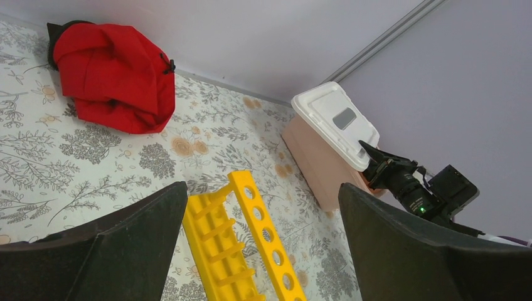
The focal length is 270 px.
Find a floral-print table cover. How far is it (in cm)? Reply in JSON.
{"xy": [80, 168], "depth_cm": 32.3}
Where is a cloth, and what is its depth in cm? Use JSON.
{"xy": [115, 68], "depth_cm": 37.2}
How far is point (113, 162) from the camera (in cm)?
35.8
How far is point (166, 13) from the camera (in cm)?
46.0
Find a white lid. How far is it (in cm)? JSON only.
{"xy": [324, 106], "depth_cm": 61.8}
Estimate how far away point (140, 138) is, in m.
0.408
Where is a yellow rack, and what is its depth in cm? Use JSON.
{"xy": [226, 274], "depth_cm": 37.6}
